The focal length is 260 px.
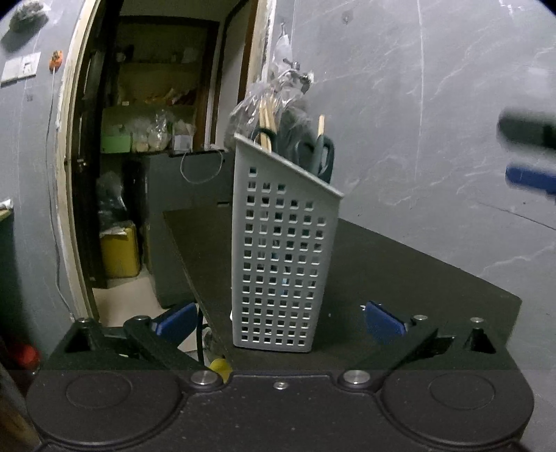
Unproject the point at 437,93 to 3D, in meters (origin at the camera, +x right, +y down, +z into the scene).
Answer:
(0.357, -0.334, 0.446)

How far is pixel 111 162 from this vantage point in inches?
66.35

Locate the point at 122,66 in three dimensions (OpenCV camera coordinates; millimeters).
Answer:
(-1303, -1408, 1466)

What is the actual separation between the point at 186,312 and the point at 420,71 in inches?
26.90

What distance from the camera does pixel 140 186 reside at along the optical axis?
1.42 metres

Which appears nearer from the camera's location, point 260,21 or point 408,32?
point 408,32

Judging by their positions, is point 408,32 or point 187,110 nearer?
point 408,32

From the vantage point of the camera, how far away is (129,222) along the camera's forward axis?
5.215 ft

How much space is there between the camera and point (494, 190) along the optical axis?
1.247 feet

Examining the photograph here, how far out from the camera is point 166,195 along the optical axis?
3.985 ft

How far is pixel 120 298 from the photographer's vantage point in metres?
1.40

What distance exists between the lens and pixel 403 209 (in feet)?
1.92

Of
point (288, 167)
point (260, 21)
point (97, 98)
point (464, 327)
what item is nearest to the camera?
point (464, 327)

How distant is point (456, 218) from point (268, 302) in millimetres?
473

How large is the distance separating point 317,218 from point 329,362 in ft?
0.44

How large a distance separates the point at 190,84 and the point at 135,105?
49.5 cm

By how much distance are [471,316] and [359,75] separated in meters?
0.69

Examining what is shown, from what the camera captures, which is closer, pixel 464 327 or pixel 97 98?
pixel 464 327

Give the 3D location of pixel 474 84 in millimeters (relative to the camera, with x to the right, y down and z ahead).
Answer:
(409, -328, 362)

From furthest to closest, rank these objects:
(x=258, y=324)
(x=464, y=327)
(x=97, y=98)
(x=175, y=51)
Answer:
1. (x=175, y=51)
2. (x=97, y=98)
3. (x=258, y=324)
4. (x=464, y=327)

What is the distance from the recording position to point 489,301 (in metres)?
0.33

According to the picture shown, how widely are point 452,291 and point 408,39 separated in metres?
0.62

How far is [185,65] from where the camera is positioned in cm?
172.2
